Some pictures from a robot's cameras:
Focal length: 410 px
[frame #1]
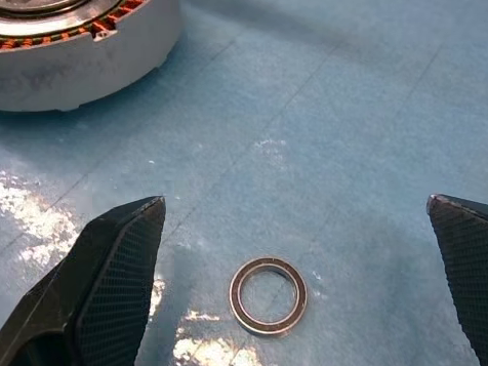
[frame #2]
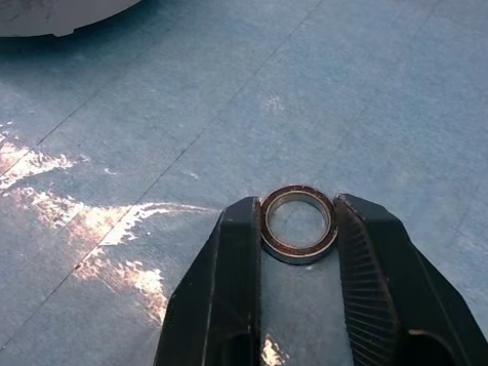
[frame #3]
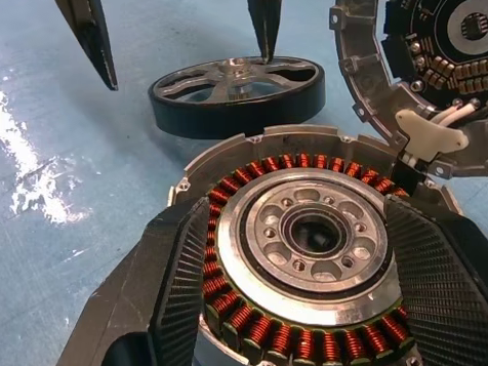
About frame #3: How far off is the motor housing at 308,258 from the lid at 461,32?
around 8.2 centimeters
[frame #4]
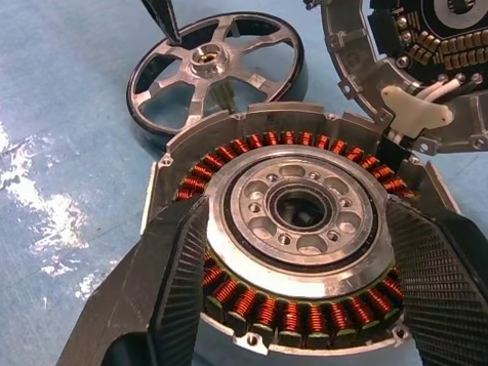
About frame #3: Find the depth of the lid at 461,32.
around 11.7 centimeters
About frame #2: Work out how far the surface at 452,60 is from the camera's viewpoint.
around 13.4 centimeters
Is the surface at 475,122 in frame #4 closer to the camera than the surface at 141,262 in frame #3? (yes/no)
no
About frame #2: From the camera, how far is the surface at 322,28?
around 14.2 centimeters
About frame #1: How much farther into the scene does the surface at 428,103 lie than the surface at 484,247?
around 7.7 centimeters
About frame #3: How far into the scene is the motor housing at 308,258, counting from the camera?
around 11.8 centimeters
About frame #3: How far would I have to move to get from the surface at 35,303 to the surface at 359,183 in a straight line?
around 12.1 centimeters
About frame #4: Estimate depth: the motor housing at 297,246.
around 11.6 centimeters
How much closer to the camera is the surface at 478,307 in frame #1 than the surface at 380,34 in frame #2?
6.1 centimeters
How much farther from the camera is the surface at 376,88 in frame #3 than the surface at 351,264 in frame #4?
3.2 centimeters
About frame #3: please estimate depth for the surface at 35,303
around 14.5 centimeters
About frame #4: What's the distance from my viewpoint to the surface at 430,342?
around 8.1 centimeters
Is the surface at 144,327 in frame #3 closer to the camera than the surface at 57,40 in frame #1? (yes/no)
yes
